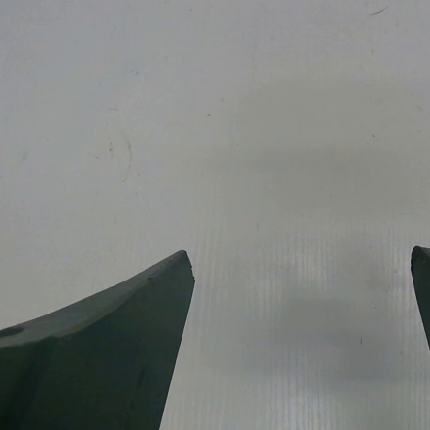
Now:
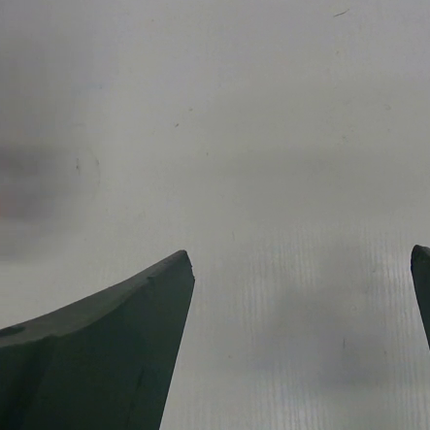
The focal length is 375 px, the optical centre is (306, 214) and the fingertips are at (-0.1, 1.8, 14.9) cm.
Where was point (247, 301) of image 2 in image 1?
[268, 294]
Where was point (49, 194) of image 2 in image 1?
[82, 177]
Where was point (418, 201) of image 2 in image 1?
out of view
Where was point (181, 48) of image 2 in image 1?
[217, 38]
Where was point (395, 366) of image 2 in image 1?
[411, 366]
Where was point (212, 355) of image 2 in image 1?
[228, 347]
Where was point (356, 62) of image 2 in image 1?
[391, 61]
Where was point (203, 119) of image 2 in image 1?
[234, 110]
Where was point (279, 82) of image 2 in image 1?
[311, 77]
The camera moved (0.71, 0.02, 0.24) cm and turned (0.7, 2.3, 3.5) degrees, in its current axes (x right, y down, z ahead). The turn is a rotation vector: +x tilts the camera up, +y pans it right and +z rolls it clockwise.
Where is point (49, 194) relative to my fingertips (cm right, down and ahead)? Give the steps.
Match in image 1: (82, 177)
Lens distortion: small, but there's too little parallax to triangulate reliably
Depth by eye ≈ 29.6 cm
Right of the camera ≈ -20.6 cm
Down from the camera ≈ -1.6 cm
From the fingertips = (right, down, depth) - fingertips = (-20.6, -1.6, 29.6) - (-0.1, 1.8, 14.9) = (-20.5, -3.4, 14.7) cm
Between the fingers? no
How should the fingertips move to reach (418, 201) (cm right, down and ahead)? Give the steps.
Match in image 1: out of view, so can't triangulate
Depth by eye ≈ 27.3 cm
Right of the camera = (x - centre x) * depth / focal length = (418 - 306) * 27.3 / 375 = 8.2 cm
Down from the camera = (y - centre y) * depth / focal length = (201 - 214) * 27.3 / 375 = -0.9 cm
From the fingertips = (right, down, depth) - fingertips = (8.2, -0.9, 27.3) - (-0.1, 1.8, 14.9) = (8.3, -2.7, 12.4) cm
Between the fingers? no
